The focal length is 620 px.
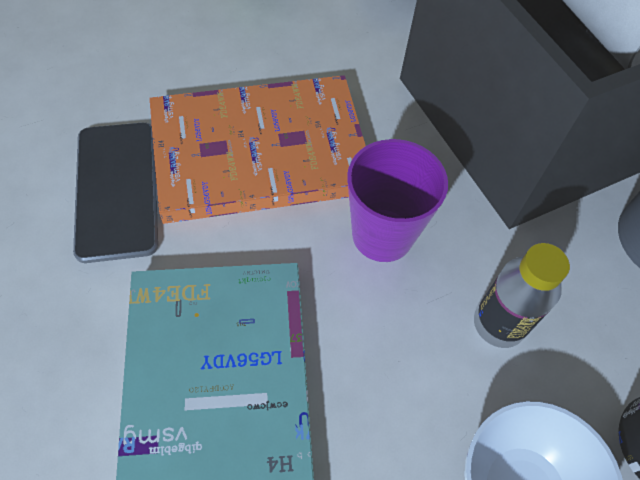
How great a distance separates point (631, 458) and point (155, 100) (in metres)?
0.500

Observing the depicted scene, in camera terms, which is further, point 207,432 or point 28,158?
point 28,158

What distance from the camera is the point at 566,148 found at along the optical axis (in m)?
0.463

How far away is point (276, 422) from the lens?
446 millimetres

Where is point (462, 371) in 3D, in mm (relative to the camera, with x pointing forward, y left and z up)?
(491, -113, -104)

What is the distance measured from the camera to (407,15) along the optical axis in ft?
2.270

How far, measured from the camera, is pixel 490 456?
1.481 ft

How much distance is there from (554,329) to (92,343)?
0.373m

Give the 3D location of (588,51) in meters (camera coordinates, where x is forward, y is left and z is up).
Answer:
(0.575, -0.249, 0.175)

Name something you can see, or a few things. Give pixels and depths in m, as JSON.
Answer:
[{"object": "phone", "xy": [115, 193], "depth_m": 0.548}, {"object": "bottle", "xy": [522, 295], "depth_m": 0.433}, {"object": "cup", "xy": [393, 193], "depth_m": 0.539}, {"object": "book", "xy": [253, 147], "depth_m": 0.567}]

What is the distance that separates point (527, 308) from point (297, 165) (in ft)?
0.777

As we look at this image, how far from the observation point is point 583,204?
1.889 ft

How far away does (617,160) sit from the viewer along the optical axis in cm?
53.8

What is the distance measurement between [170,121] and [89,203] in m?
0.106

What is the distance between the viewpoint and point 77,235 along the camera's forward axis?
52.5 centimetres

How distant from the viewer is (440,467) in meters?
0.454

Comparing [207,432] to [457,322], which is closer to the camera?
[207,432]
